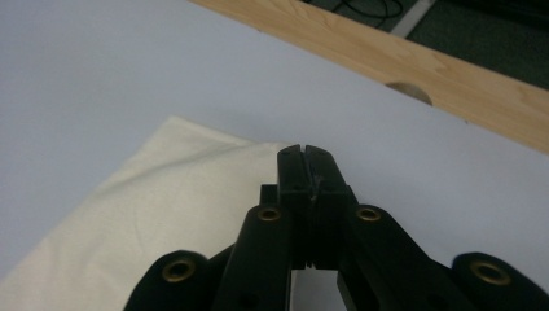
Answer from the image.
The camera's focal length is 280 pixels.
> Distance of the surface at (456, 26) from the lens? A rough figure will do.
Around 1299 millimetres.
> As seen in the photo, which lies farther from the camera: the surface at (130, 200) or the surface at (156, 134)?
The surface at (156, 134), by depth.
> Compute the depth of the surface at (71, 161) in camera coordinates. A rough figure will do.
About 201 millimetres.
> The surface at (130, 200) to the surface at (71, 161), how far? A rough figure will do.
That's roughly 59 millimetres.
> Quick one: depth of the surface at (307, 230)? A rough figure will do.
Somewhere near 82 millimetres.
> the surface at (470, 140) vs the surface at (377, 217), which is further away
The surface at (470, 140) lies farther out.
